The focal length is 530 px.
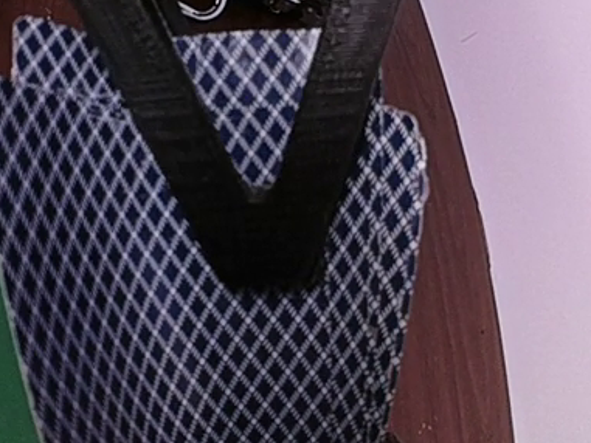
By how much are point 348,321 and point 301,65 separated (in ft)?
0.123

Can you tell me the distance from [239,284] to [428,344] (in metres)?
0.385

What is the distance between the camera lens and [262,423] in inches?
2.78

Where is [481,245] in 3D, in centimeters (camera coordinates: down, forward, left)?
(2.6, 51.6, -19.0)

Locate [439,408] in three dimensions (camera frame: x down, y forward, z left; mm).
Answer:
(159, 418, -123)

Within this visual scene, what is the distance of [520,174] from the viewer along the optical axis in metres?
0.502

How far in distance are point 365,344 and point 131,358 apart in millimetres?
34

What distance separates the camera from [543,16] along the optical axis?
1.554 ft

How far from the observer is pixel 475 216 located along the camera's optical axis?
0.523m

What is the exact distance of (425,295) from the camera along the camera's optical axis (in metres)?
0.436

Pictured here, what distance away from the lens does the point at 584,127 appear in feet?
1.481

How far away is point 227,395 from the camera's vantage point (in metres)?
0.068

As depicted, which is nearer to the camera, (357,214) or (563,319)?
(357,214)

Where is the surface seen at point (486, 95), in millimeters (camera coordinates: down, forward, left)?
(-132, 530, -207)

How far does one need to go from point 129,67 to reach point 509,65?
1.717ft

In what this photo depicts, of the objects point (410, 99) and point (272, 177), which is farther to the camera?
point (410, 99)

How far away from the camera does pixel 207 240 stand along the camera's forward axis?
0.071 m

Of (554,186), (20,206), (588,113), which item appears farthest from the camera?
(554,186)

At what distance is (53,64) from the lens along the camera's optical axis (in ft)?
0.204

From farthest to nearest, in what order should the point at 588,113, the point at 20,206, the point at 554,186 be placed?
the point at 554,186 → the point at 588,113 → the point at 20,206

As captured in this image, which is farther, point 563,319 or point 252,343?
point 563,319

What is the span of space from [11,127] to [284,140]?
3.7 centimetres

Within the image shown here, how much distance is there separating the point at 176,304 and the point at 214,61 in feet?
0.112
